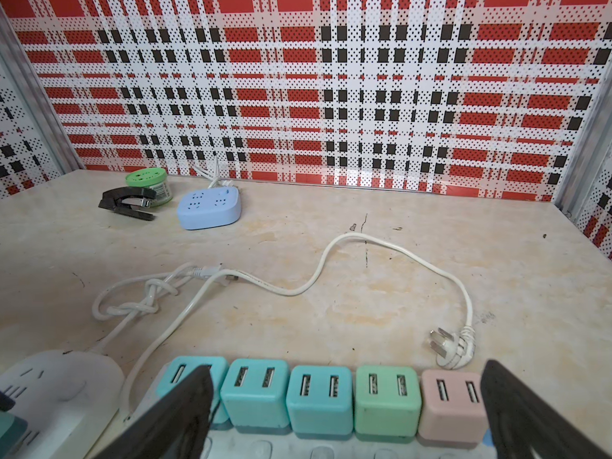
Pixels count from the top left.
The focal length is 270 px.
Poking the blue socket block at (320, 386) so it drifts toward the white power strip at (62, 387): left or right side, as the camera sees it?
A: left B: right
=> B
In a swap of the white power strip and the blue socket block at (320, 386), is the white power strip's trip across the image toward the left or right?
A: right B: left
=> A
